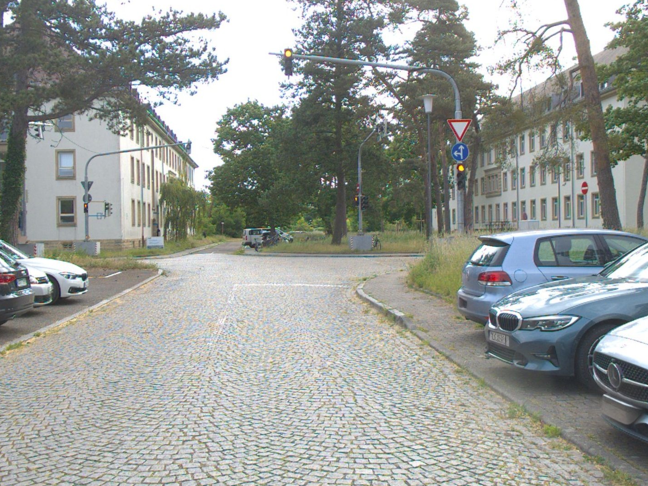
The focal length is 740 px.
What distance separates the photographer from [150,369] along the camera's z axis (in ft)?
27.9

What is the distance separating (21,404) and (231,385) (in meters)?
2.02

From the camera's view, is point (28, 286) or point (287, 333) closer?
point (287, 333)

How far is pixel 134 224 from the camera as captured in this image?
204ft

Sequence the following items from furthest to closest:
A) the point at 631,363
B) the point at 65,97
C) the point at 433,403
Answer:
the point at 65,97, the point at 433,403, the point at 631,363

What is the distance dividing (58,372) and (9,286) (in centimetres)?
342

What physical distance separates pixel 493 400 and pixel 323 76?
153 feet

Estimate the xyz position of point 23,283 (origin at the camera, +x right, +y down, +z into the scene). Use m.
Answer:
(-4.92, 0.63, 11.93)

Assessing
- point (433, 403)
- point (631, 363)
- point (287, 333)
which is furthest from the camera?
point (287, 333)

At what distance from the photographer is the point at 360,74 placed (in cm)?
4882

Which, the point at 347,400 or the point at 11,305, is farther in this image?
the point at 11,305

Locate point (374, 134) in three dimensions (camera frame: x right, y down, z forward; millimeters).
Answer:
(3160, -6566, 46745)

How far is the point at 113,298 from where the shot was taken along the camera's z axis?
19.0m

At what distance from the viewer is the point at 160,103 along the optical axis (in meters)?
25.9

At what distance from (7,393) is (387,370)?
4.08 metres

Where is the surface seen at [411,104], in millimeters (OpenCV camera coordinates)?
(5369, -8079, 45306)

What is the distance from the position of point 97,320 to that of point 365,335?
19.1ft

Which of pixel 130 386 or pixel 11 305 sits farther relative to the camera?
pixel 11 305

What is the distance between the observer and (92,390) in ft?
24.5

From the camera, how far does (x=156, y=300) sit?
17401 millimetres

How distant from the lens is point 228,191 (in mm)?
68746

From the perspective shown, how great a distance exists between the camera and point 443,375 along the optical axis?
8327 millimetres

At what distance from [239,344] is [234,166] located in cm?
5495
